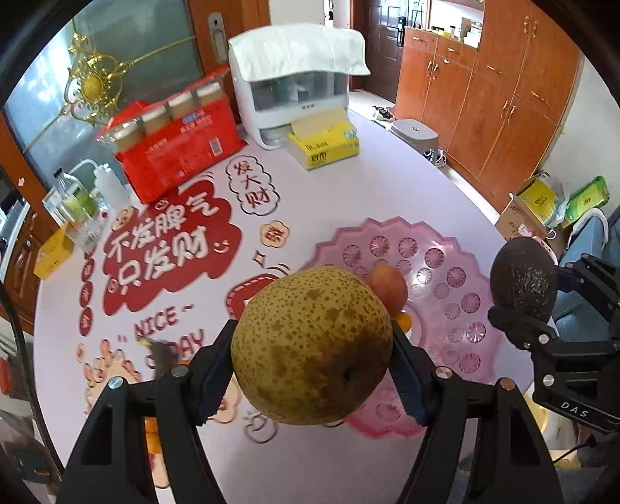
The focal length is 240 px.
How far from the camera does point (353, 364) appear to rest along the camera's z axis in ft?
0.245

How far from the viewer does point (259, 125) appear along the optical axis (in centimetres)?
44.7

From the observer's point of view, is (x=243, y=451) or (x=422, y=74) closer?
(x=243, y=451)

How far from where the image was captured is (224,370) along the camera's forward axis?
8.1cm

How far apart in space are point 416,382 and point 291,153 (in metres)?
0.533

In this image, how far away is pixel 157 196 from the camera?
17.85 inches

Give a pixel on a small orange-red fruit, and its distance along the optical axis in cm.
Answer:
[390, 285], 26.4 cm

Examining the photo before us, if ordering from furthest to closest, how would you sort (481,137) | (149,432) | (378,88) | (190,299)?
(378,88), (481,137), (190,299), (149,432)

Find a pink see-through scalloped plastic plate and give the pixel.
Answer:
[438,279]

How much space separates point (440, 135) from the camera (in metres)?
1.528

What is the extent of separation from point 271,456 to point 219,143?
600 millimetres

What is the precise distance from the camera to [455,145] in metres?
1.445

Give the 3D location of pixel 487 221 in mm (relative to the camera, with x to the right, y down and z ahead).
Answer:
(376, -87, 393)

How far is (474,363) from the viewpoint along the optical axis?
222mm

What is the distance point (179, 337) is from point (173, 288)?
8.7 centimetres

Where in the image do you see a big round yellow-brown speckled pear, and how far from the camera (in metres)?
[312, 345], 0.070 metres

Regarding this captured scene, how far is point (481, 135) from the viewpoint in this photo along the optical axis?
1174 millimetres

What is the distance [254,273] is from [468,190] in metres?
1.814

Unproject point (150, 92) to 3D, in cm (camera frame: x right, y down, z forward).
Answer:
(-41.0, -44.3, 39.2)

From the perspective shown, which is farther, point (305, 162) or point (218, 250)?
point (305, 162)
